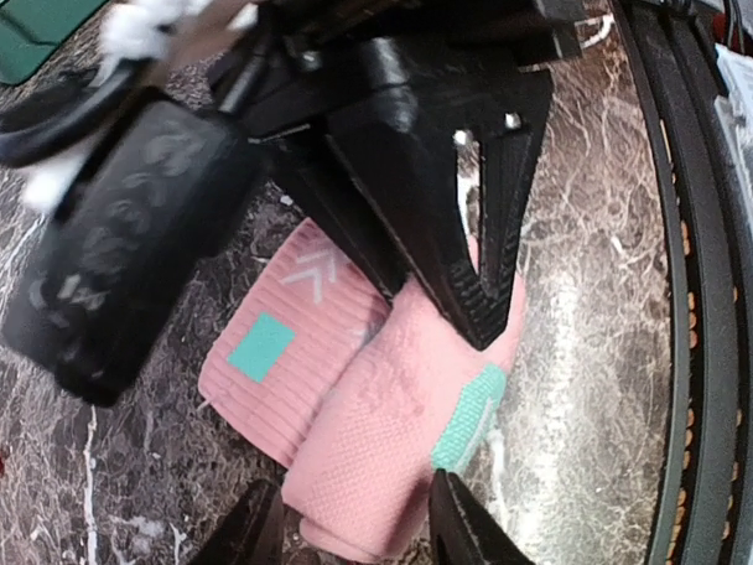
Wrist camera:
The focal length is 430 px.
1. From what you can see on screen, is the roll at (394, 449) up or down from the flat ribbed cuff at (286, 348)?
Down.
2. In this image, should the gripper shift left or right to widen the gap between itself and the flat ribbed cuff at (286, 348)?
Right.
